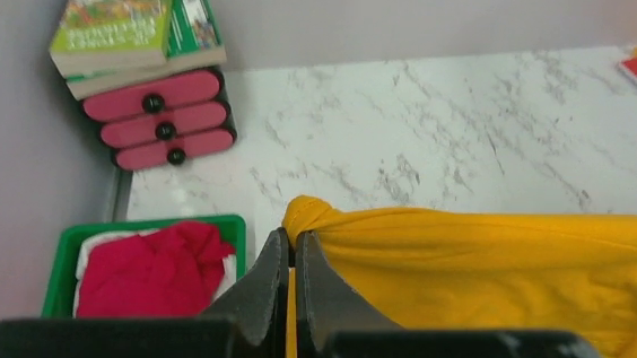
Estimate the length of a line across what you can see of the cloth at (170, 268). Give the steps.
Real span ≈ 17.2 cm
Endpoints: (86, 268), (223, 268)
Span in pixels = 223 - 86 = 137 px
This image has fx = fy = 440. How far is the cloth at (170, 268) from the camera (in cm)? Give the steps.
Depth = focal length * real span / span in pixels = 440 * 17.2 / 137 = 55.2 cm
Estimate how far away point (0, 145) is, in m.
0.47
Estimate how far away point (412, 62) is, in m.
0.83
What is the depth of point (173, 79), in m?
0.58
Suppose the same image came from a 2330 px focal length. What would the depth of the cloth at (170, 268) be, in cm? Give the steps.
Depth = focal length * real span / span in pixels = 2330 * 17.2 / 137 = 292.5 cm
